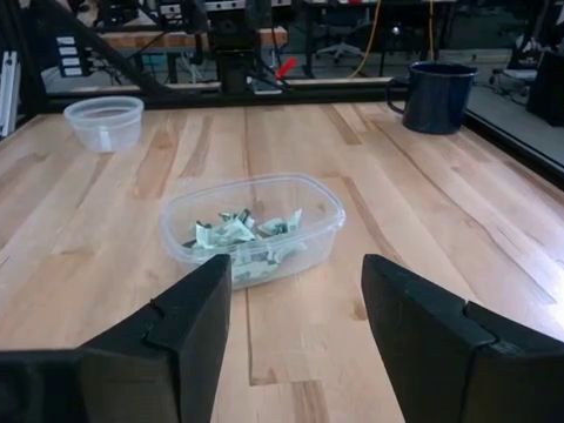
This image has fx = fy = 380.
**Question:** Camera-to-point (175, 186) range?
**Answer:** The depth at point (175, 186) is 444 millimeters.

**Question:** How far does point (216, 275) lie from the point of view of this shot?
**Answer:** The estimated depth of point (216, 275) from the camera is 88 millimeters.

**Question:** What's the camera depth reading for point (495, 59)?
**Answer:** Seen from the camera, point (495, 59) lies at a depth of 3975 millimeters.

